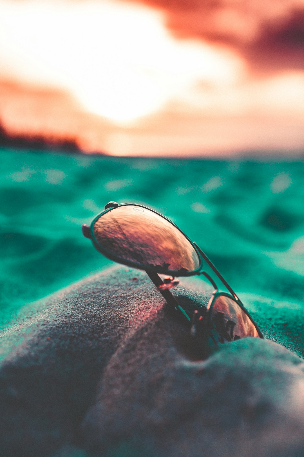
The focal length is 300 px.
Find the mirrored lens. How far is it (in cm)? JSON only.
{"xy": [145, 239], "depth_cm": 16.5}
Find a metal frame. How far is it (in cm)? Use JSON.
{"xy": [174, 273], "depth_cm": 15.4}
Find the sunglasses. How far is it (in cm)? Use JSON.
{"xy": [173, 262], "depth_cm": 15.9}
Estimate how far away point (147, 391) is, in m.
0.129
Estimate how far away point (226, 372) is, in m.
0.128
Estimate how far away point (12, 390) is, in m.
0.137
